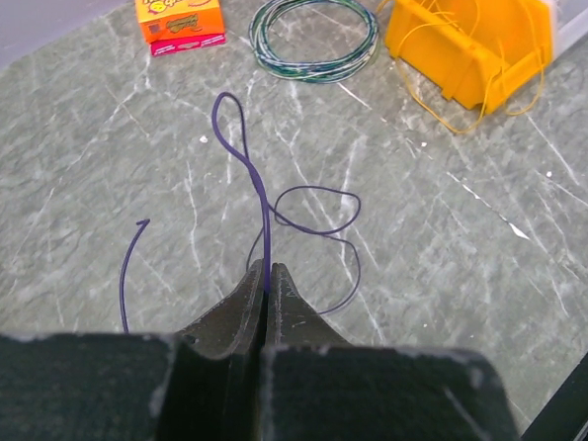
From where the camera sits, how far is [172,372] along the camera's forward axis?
36 millimetres

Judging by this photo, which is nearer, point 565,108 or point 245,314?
point 245,314

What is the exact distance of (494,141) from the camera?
1.501ft

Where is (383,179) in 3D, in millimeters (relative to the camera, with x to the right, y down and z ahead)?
(100, -46, 435)

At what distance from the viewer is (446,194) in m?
0.43

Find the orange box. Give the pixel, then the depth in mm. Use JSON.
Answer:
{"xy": [178, 17], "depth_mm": 491}

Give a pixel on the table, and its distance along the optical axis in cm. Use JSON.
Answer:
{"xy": [447, 285], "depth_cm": 38.6}

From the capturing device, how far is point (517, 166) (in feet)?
1.46

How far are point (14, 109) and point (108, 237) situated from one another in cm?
22.9

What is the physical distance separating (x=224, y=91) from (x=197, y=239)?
0.659 ft

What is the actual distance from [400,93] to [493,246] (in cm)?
21.7

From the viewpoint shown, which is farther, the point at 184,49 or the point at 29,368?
the point at 184,49

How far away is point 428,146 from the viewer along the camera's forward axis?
45.4 cm

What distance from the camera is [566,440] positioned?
1.089ft

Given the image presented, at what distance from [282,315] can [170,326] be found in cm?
30.7

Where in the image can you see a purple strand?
[261, 199]

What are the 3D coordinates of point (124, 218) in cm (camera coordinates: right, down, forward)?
(-18.3, -0.3, 41.3)

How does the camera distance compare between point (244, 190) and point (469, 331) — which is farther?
point (244, 190)

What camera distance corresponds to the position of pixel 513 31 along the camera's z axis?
476 millimetres

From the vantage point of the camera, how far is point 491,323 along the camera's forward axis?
0.37 m
